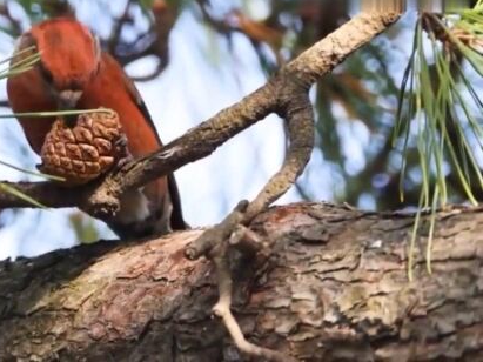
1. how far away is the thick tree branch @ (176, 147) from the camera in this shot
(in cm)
about 85.5 centimeters
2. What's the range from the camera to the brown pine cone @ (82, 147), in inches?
about 34.3 inches
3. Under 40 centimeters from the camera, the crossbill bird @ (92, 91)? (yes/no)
no
